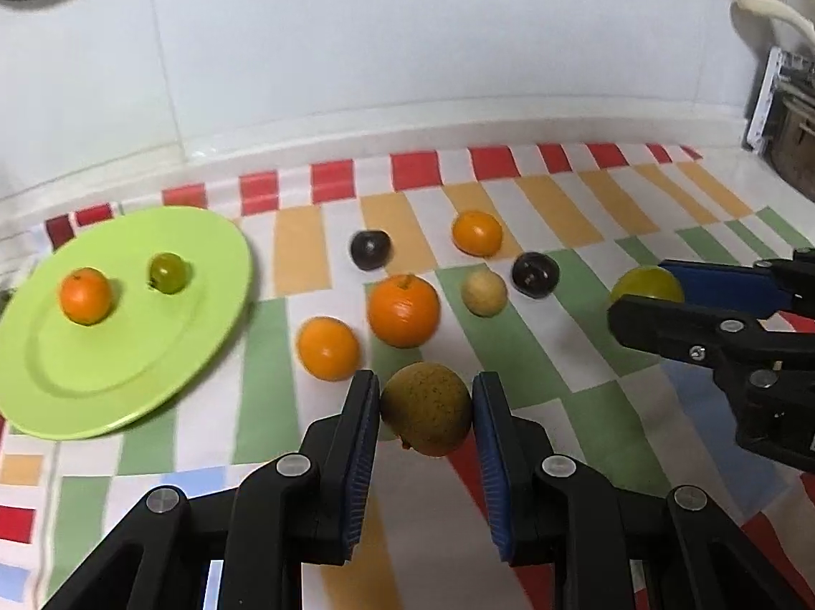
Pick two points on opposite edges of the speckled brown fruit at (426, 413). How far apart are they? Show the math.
Actual span ≈ 2.7 cm
Edges: (426, 361), (426, 455)
Span in the image = 455 - 361 = 94 px
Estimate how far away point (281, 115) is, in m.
0.347
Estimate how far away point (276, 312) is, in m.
0.261
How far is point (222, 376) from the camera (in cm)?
22.2
